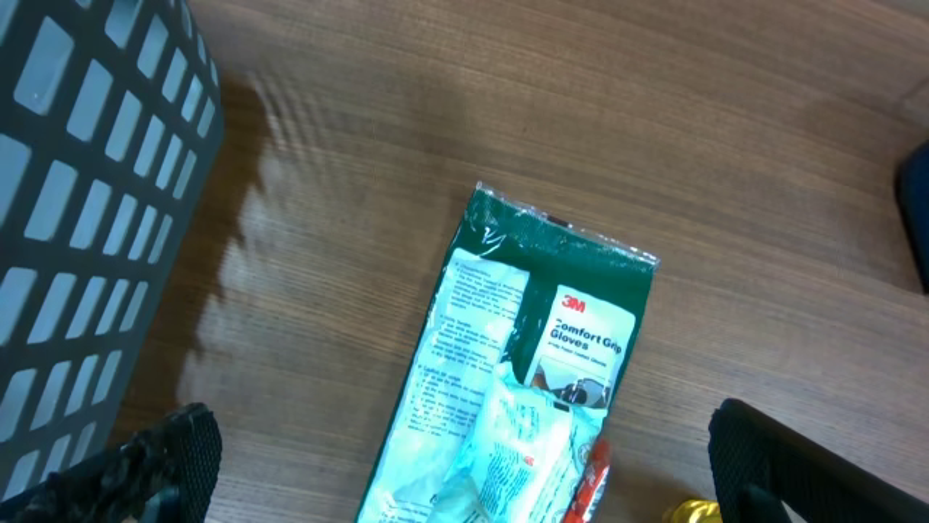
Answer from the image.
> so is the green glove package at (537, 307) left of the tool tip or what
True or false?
false
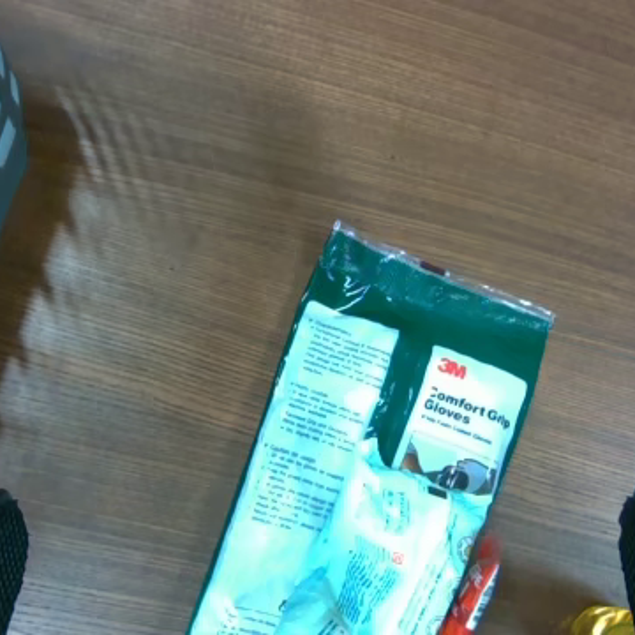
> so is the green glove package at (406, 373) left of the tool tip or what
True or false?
false
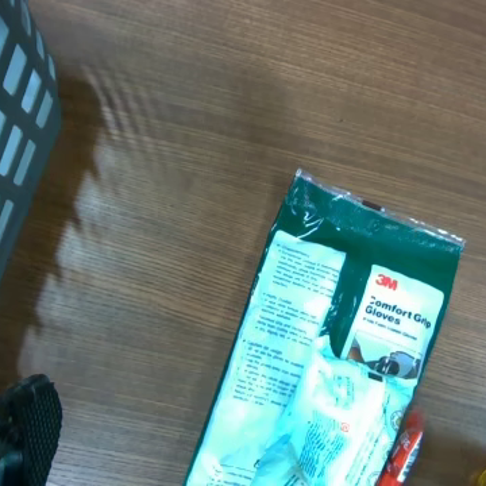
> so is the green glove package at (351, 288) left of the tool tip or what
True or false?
false
